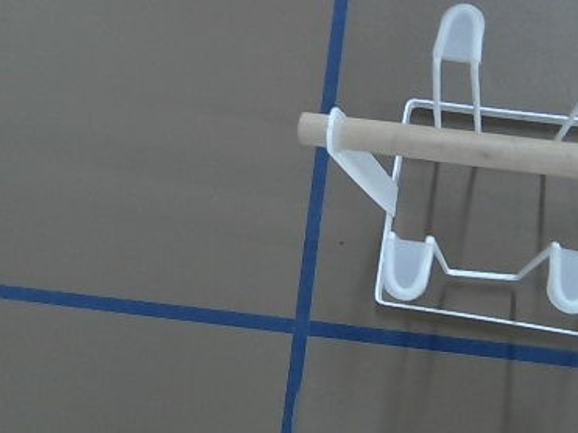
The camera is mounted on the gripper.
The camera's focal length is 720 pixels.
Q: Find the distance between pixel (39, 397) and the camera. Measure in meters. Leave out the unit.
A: 0.520
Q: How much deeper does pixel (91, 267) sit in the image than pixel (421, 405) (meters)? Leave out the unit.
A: 0.086
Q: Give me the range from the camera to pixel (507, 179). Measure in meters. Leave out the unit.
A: 0.437
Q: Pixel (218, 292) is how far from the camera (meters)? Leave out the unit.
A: 0.489
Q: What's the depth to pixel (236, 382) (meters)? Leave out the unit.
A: 0.476
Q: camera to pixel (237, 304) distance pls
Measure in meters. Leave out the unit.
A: 0.484
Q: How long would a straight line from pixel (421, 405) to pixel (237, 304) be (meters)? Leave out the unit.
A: 0.137
